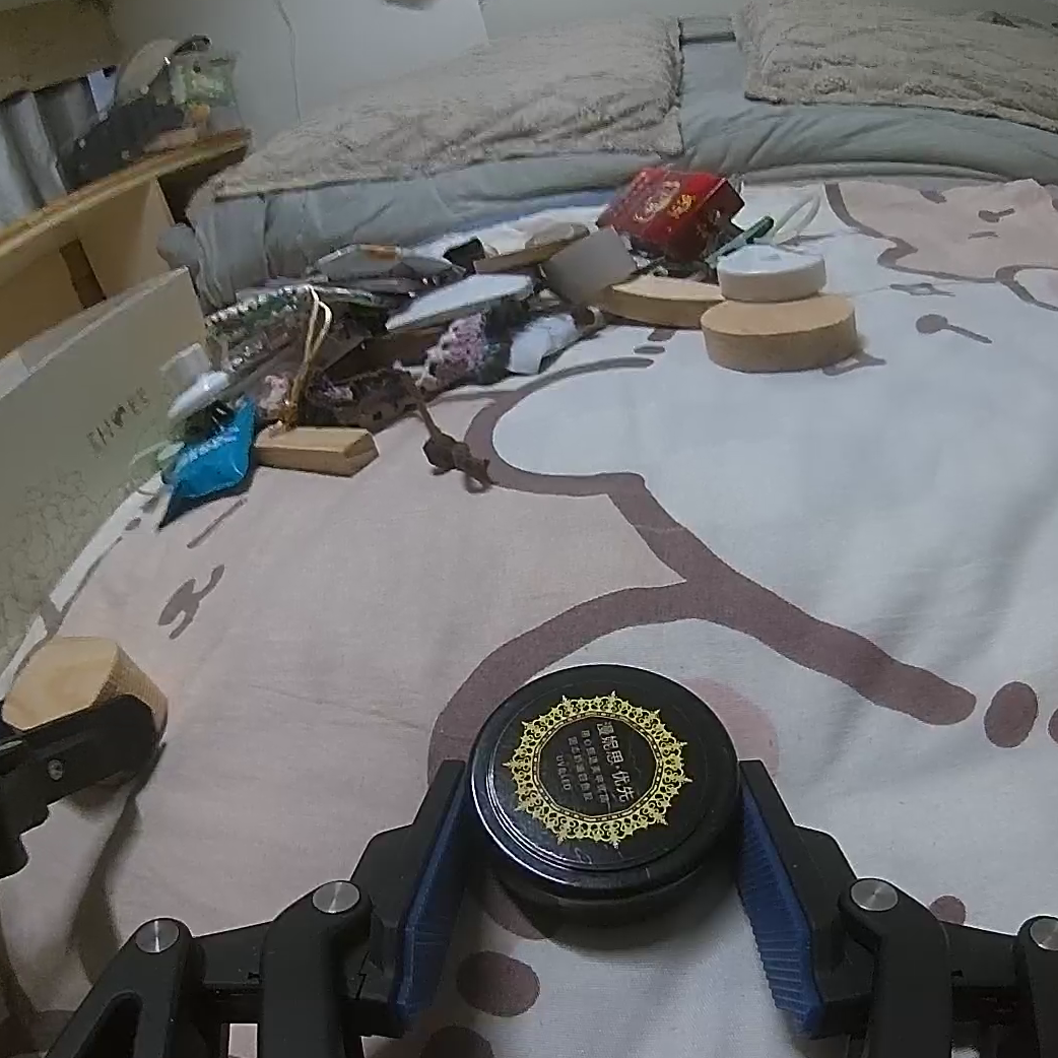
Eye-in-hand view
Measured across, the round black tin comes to 4.6 cm.
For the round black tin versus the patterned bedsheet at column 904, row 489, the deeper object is the patterned bedsheet.
